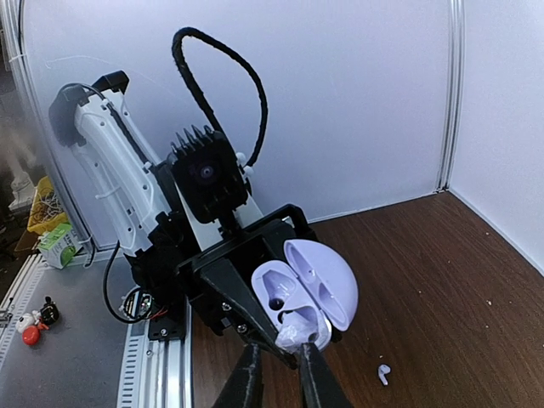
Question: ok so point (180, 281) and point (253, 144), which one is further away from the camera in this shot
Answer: point (253, 144)

